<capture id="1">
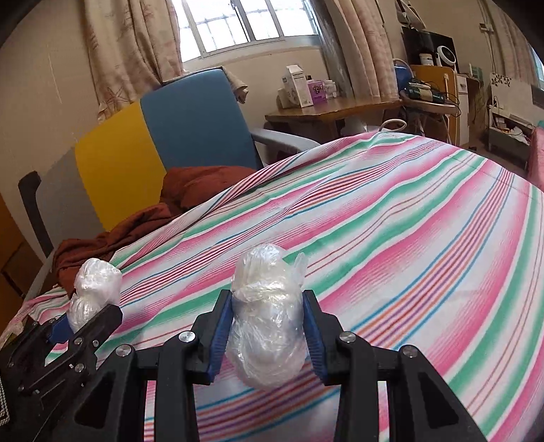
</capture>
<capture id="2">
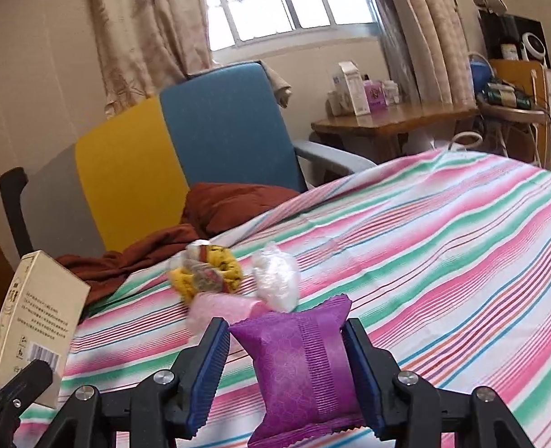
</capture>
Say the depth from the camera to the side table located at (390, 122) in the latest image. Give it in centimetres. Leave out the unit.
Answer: 76
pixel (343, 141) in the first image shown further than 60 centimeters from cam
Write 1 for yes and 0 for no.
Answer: 0
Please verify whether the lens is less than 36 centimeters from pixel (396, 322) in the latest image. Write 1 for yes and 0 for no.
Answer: 1
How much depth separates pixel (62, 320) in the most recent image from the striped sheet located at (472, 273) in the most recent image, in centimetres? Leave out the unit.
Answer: 5
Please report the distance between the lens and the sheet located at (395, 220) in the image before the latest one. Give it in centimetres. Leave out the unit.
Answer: 20
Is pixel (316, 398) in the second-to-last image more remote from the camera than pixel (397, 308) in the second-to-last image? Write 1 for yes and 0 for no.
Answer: 0
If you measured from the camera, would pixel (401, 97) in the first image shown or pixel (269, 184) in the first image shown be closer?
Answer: pixel (269, 184) in the first image shown
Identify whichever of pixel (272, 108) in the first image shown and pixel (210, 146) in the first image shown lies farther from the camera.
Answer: pixel (272, 108) in the first image shown
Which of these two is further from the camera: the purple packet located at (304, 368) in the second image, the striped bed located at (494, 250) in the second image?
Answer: striped bed
